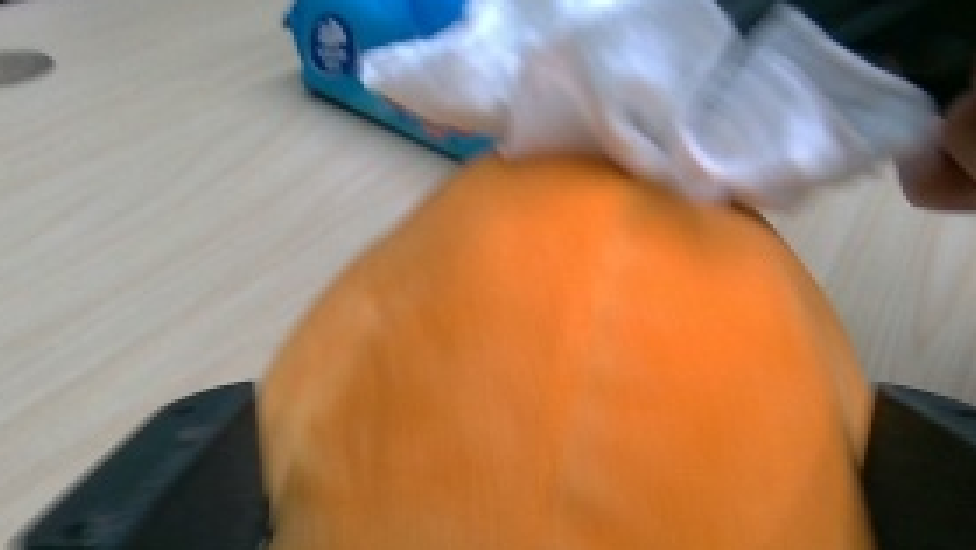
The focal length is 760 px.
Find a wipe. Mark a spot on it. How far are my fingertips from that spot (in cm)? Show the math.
Where the fingertips would meet: at (557, 425), depth: about 11.4 cm
Wipe: at (592, 57), depth: about 10.9 cm
Forward = object depth - fingertip depth = 10.9 - 11.4 = -0.5 cm
Right of the fingertips: about 0.5 cm
Down from the fingertips: about -5.3 cm
Distance = sqrt(forward^2 + right^2 + down^2) = sqrt((-0.5)^2 + 0.5^2 + (-5.3)^2) = 5.3 cm
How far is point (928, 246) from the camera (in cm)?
31.8
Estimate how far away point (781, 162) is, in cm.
11.4
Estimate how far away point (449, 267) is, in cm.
9.8
